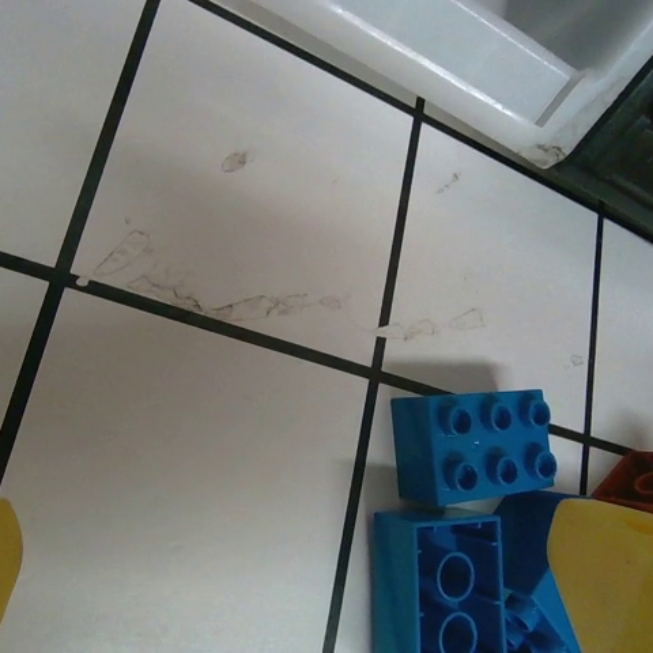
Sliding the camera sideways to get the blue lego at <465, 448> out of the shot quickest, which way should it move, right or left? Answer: left
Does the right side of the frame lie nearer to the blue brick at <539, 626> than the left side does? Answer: yes
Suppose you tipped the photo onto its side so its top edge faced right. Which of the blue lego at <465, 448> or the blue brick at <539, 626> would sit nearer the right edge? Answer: the blue lego
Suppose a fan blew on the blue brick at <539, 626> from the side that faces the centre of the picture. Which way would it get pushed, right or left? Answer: right
